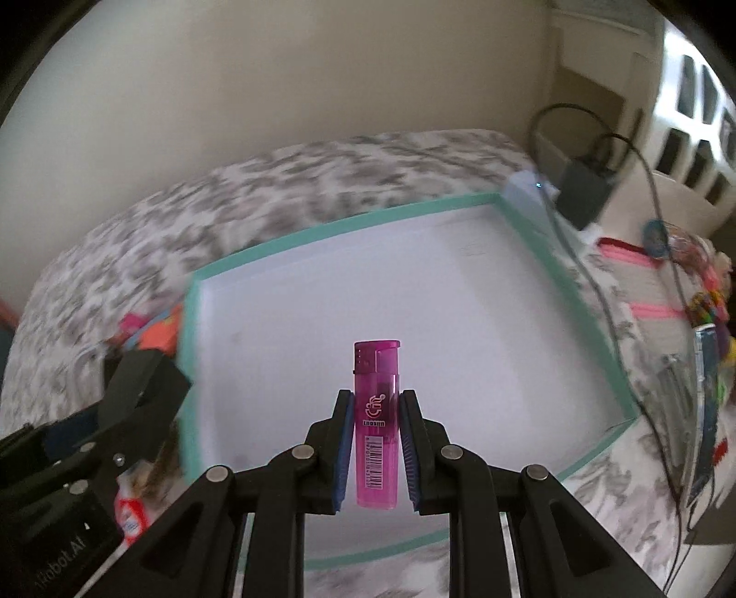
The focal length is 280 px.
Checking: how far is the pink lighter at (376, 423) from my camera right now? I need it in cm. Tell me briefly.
Roughly 10.6 cm from the viewpoint.

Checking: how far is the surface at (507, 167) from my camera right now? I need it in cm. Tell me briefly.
Roughly 30.7 cm from the viewpoint.

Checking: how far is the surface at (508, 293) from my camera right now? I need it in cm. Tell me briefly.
Roughly 20.9 cm from the viewpoint.

